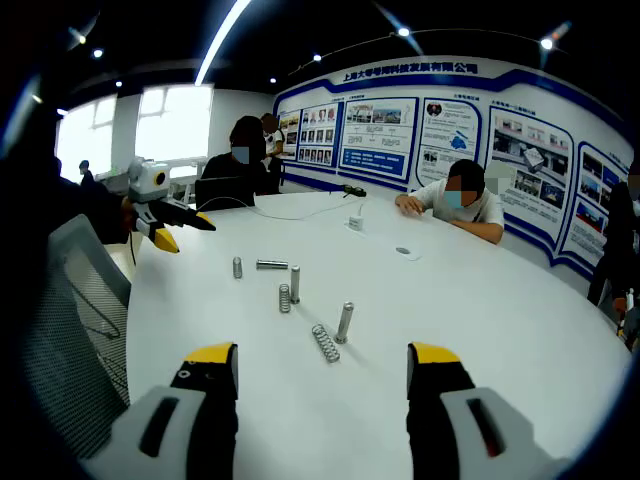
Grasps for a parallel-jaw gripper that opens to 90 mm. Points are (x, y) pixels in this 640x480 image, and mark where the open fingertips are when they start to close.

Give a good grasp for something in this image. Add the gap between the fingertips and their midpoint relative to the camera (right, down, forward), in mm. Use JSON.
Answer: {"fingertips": [[248, 265], [295, 265]], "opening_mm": 88, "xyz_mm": [-95, 35, 380]}

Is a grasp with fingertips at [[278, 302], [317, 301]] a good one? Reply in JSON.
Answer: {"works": false, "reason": "misses"}

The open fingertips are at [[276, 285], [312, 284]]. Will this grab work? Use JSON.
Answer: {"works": true}

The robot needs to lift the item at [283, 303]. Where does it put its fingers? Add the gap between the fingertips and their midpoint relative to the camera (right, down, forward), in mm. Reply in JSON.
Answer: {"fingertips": [[275, 285], [312, 283]], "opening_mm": 54, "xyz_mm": [-42, 53, 293]}

